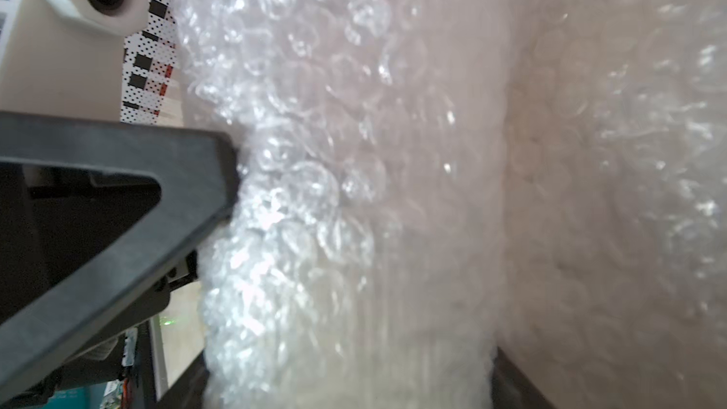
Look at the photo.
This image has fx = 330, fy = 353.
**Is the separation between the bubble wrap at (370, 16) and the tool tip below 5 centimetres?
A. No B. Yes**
A

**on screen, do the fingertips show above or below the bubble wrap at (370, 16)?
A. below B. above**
A

